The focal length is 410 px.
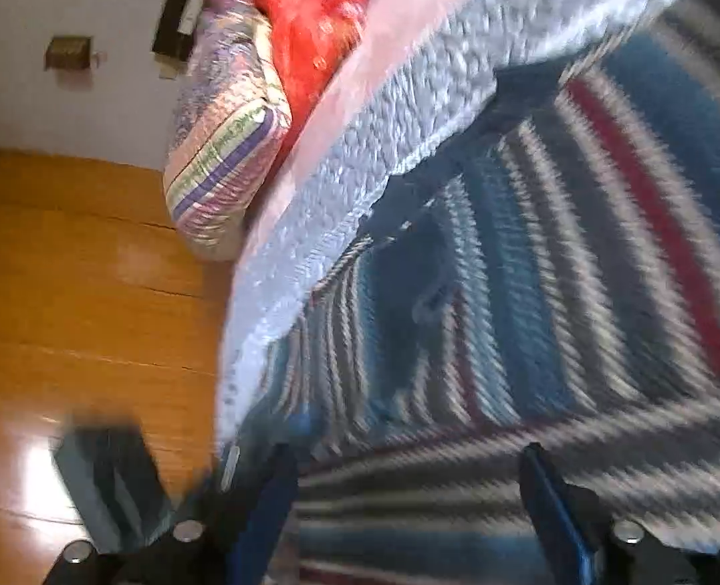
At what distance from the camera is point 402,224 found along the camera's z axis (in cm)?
31.7

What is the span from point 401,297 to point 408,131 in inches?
6.38

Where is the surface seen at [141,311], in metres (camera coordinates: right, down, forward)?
(-1.157, 0.057, 1.945)

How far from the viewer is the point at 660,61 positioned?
13.6cm

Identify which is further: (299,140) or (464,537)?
(299,140)

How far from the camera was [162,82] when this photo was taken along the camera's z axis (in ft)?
5.671

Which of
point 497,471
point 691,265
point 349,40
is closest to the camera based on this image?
point 691,265

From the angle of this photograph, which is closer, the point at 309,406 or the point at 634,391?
the point at 634,391

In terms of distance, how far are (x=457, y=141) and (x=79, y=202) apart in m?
2.520

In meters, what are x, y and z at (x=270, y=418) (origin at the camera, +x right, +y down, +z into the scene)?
(-0.123, 0.164, 0.521)

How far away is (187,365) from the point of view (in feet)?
6.354

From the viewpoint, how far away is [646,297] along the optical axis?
0.133 m

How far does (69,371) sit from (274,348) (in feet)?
5.752

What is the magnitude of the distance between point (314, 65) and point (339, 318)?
0.455 m

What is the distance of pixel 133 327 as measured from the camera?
1.893 m

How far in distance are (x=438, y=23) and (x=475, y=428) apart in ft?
1.266

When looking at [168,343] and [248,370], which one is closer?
[248,370]

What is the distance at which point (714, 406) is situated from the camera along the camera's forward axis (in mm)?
93

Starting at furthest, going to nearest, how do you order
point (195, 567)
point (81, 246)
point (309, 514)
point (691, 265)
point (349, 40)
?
point (81, 246) > point (349, 40) > point (309, 514) > point (691, 265) > point (195, 567)

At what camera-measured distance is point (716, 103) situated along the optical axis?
4.32 inches

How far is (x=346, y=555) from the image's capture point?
0.932 feet

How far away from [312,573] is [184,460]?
1.703 m

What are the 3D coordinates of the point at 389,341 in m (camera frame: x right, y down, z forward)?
(0.021, 0.035, 0.295)
